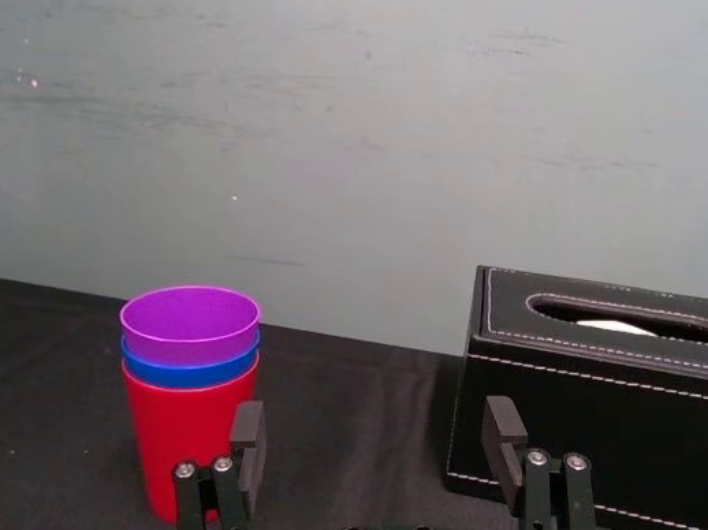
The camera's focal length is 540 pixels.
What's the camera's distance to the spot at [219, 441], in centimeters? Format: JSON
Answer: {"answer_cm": 24.7}
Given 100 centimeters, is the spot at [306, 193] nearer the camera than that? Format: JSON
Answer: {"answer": true}
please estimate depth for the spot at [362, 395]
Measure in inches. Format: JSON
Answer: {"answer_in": 15.3}
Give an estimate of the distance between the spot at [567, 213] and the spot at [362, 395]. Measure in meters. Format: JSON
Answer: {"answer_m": 0.430}
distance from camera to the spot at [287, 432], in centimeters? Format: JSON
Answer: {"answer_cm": 34.1}
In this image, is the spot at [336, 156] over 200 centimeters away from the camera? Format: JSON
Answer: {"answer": false}
